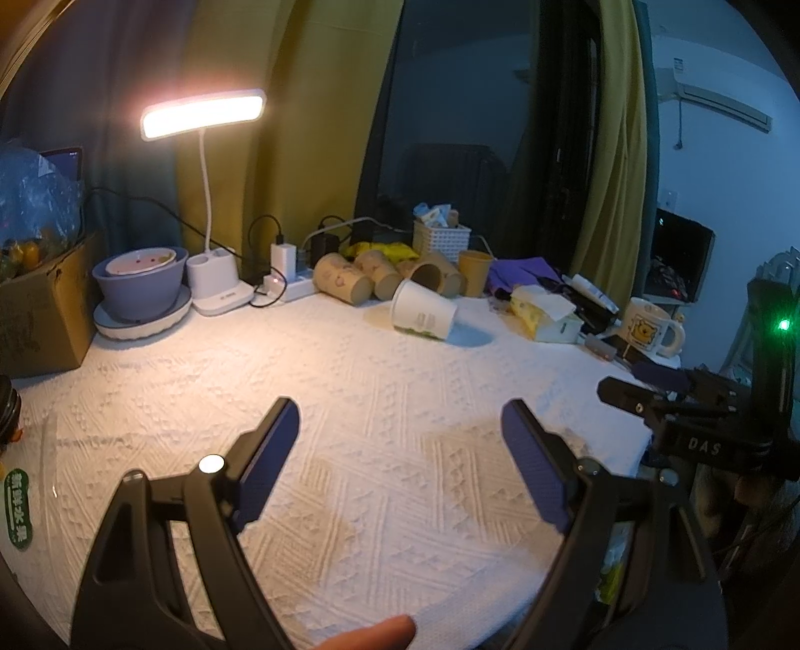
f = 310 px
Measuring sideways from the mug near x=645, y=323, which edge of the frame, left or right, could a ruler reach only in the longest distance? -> left
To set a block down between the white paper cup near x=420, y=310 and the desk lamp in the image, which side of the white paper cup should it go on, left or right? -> left
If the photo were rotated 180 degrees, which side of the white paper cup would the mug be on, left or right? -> left
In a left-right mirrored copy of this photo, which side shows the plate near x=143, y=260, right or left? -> right
